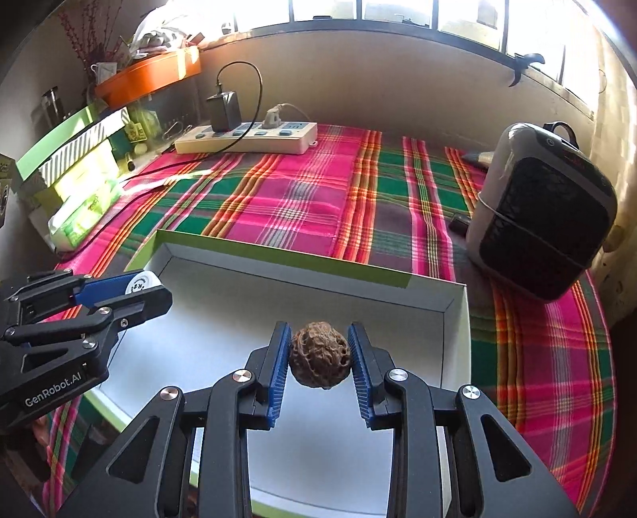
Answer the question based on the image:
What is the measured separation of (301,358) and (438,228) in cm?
18.6

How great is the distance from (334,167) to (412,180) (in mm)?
98

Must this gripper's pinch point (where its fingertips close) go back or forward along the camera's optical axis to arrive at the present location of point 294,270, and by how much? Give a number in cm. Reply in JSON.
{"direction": "forward", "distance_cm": 3.6}

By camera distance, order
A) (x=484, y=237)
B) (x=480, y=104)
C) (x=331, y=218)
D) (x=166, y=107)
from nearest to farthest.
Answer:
(x=484, y=237) → (x=331, y=218) → (x=480, y=104) → (x=166, y=107)

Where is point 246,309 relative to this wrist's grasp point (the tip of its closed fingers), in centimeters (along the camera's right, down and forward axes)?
(-5.0, -0.7, 3.7)

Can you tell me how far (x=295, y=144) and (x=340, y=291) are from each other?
0.232 meters

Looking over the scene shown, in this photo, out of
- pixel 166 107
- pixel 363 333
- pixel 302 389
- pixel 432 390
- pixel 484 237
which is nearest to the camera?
pixel 432 390

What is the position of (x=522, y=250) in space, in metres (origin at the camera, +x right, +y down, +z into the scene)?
(0.153, -0.013, 0.135)

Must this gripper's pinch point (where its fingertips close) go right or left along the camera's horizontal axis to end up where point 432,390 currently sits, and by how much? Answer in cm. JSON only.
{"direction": "right", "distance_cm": 3.9}

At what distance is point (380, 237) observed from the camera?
0.683 ft

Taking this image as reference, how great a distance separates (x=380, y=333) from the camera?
151 mm

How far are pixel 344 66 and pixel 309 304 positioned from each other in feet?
1.464

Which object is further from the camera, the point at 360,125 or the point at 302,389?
the point at 360,125

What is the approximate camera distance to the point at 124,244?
0.219 m

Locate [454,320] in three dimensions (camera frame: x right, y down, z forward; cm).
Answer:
(8.7, 3.3, 13.5)

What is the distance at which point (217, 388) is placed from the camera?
69 mm

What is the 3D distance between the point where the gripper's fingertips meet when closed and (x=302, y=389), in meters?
0.036

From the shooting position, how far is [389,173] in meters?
0.281

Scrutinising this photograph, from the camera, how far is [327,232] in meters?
0.213

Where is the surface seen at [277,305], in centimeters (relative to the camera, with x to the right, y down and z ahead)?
(-2.7, 2.6, 16.7)

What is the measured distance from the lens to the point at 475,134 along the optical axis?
1.139 ft

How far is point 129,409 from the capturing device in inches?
4.46

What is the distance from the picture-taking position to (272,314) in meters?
0.163

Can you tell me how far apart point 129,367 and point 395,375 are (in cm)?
18.1

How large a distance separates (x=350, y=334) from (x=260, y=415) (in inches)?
2.30

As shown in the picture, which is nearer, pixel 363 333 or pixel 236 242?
pixel 363 333

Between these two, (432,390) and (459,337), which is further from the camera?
(459,337)
